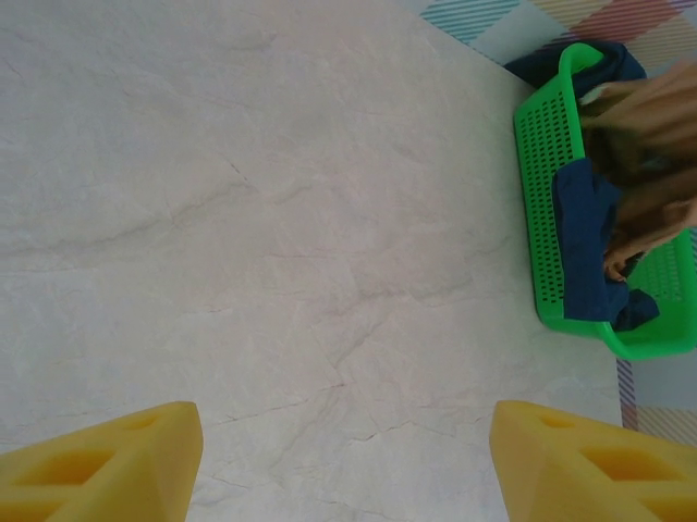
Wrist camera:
How far am I from the navy blue t-shirt located at <584, 240>, measured at the fingertips, in meters? Digits only.
0.434

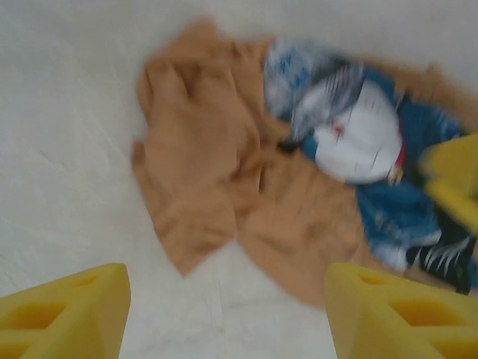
How far am I from the shirt located at <212, 177>, measured at the fingertips, in meters? Digits only.
0.185

